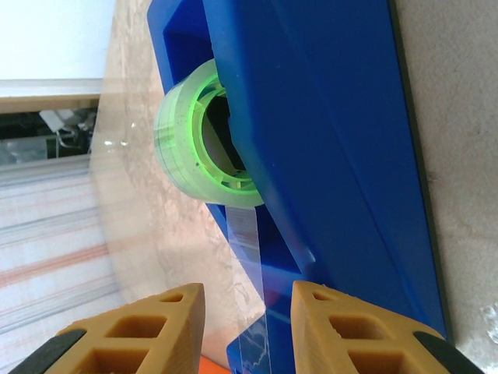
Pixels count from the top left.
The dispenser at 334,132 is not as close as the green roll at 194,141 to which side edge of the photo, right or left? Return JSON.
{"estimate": "left"}
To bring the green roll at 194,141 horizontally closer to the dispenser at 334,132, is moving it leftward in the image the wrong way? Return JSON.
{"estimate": "yes"}
